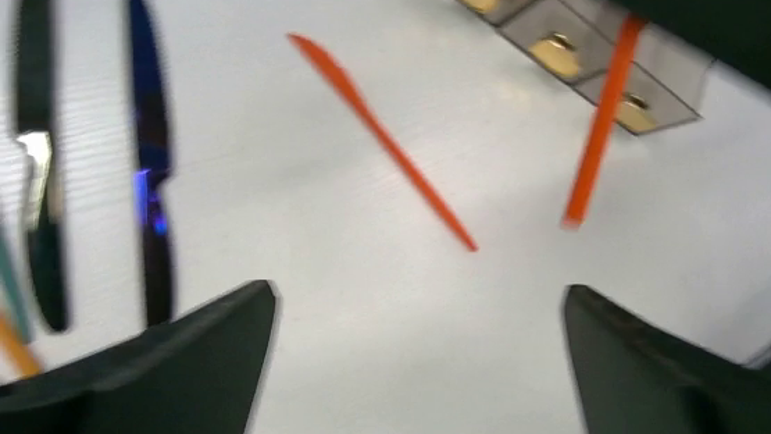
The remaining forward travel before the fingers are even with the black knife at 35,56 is 16 centimetres.
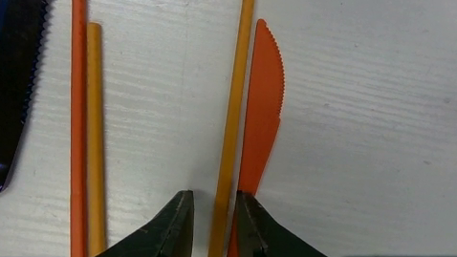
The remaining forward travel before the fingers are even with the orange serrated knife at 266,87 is 3 centimetres.
